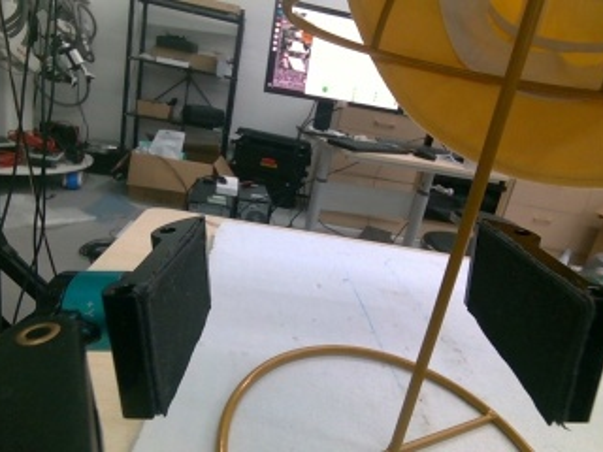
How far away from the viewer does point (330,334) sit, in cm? Depth: 29.0 cm.
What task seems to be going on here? The gripper seems to be positioned to grasp the thin upright rod of a gold wire stand, perhaps to move it.
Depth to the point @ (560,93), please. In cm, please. That's 16.8 cm.
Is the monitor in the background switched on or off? Switched on
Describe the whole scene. Two black gripper jaws reach over a table with a white covering, with a gold wire stand holding a yellow shade between them. Behind the table is a cluttered workspace with a black shelf rack, a cardboard box, black cases and a desk with a monitor. Cables hang on the left side.
